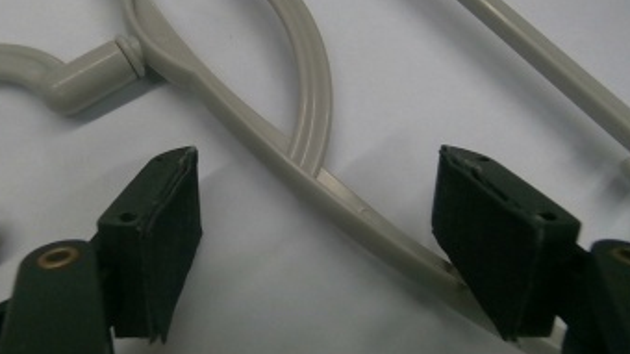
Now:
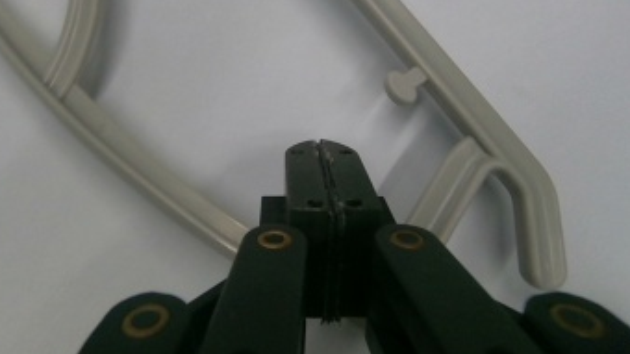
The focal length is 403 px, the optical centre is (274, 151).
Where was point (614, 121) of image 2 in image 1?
out of view
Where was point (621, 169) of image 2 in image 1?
out of view
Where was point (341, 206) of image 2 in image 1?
on the gripper
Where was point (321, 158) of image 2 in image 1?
on the gripper
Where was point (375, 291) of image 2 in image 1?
on the gripper
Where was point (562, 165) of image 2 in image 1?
out of view
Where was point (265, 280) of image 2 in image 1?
on the gripper
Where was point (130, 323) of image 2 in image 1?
on the gripper
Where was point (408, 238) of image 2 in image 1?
on the gripper
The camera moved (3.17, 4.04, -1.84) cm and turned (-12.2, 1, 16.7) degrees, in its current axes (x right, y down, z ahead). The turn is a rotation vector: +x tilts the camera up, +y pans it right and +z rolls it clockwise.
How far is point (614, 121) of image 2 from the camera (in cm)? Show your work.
In image 1: out of view, so can't triangulate
Depth ≈ 11.3 cm
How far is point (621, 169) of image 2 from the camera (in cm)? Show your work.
In image 1: out of view, so can't triangulate
Depth ≈ 11.0 cm
